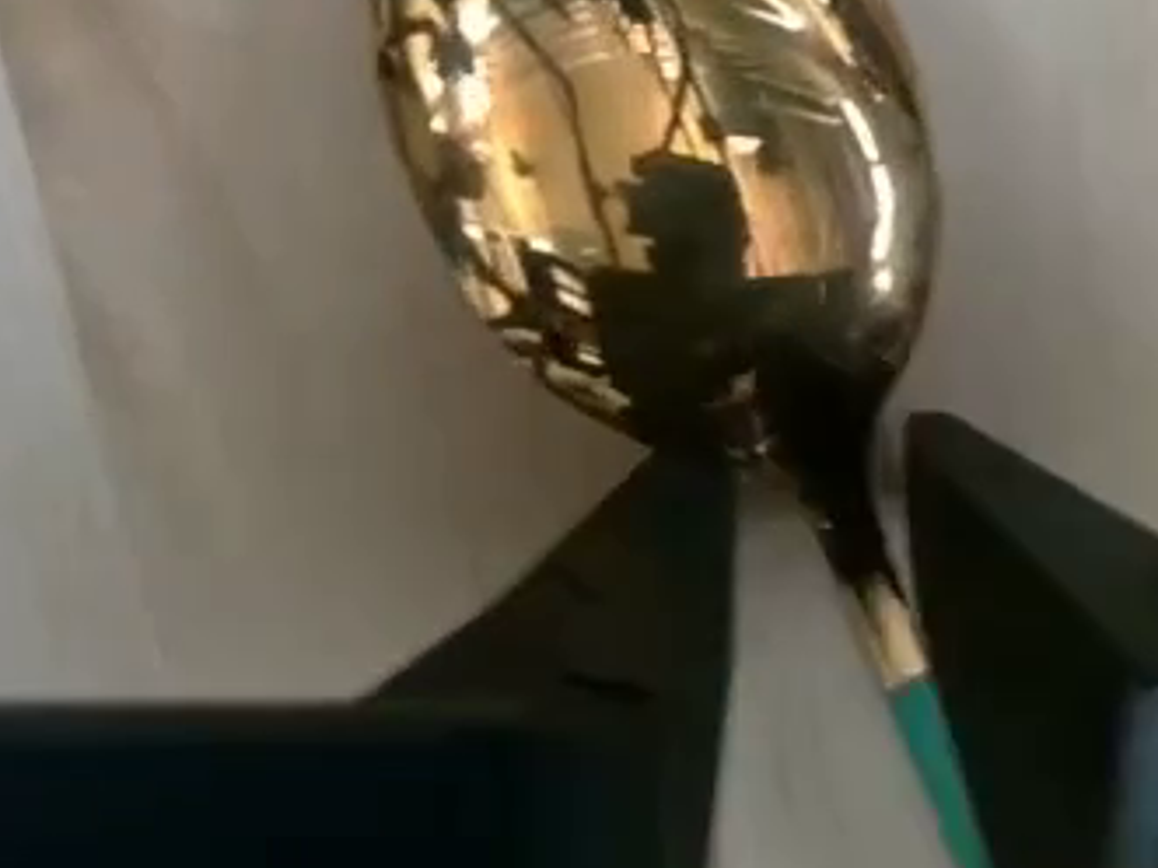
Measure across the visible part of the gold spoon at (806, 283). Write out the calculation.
Physical span ≈ 3.2 cm
Edge pixels: (572, 401), (935, 219)
Span in pixels = √((935 - 572)² + (401 - 219)²) = 406 px
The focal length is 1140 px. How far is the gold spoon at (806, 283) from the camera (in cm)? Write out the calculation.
Depth = focal length × physical span / span in pixels = 1140 × 3.2 / 406 = 9.0 cm
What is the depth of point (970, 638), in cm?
8.6
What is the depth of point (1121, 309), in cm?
10.9
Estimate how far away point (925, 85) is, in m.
0.103
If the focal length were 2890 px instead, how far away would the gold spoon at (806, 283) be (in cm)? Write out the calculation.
Depth = focal length × physical span / span in pixels = 2890 × 3.2 / 406 = 22.8 cm
